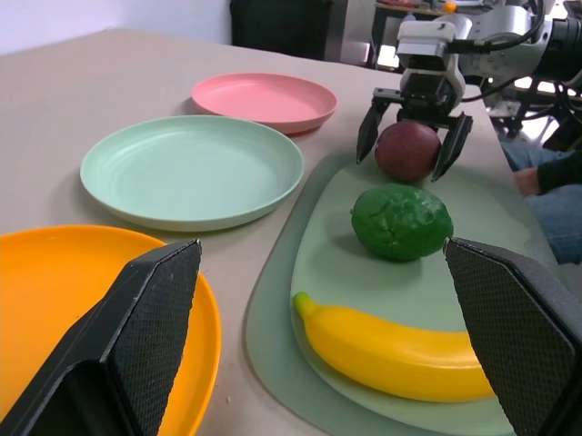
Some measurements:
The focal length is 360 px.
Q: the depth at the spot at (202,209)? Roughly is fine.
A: around 287 mm
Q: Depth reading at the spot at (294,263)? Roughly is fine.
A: around 250 mm
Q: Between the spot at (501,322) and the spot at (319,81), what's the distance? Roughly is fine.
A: around 603 mm
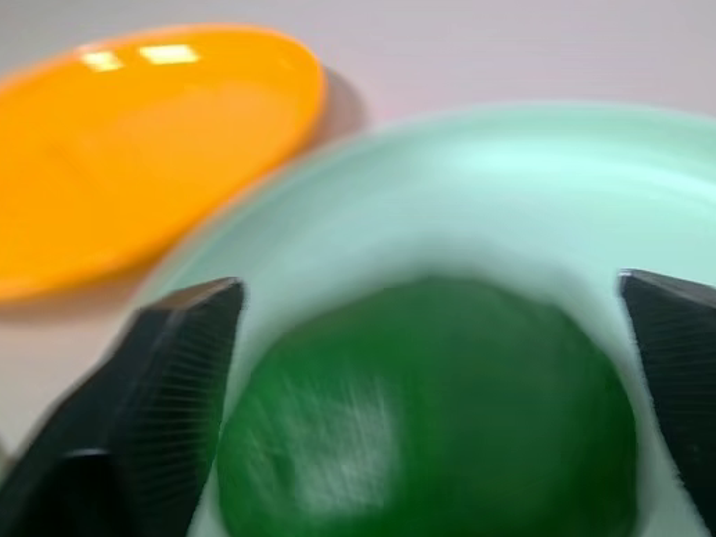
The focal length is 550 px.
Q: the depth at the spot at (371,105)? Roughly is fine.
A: around 226 mm
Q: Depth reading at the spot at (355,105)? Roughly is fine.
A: around 229 mm
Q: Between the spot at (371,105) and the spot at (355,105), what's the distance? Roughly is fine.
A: around 7 mm
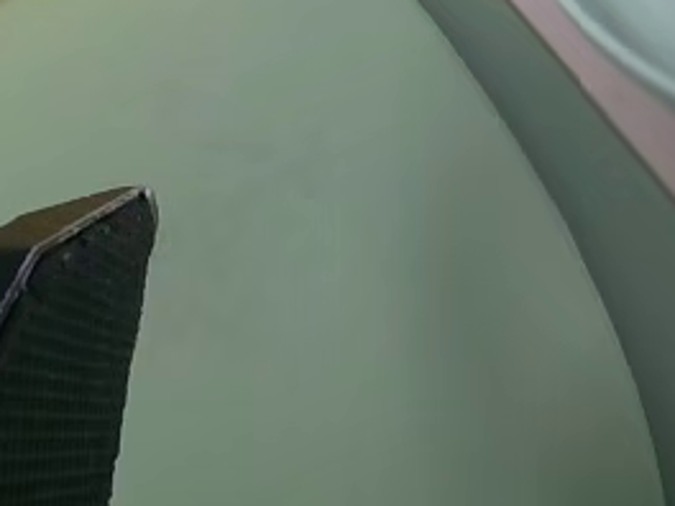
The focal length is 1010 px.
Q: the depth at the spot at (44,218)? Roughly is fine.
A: around 88 mm
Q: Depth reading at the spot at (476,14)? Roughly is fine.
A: around 220 mm
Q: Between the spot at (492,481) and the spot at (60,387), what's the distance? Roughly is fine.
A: around 94 mm
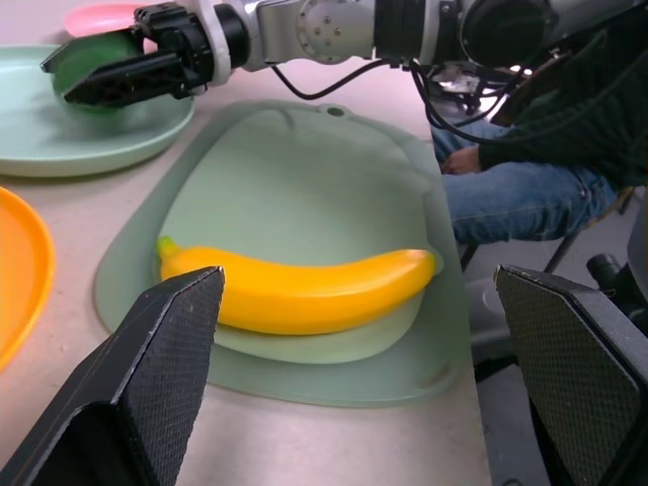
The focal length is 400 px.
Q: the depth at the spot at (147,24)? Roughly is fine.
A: around 273 mm
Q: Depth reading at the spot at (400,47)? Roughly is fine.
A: around 304 mm
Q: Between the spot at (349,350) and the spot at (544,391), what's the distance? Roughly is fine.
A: around 121 mm
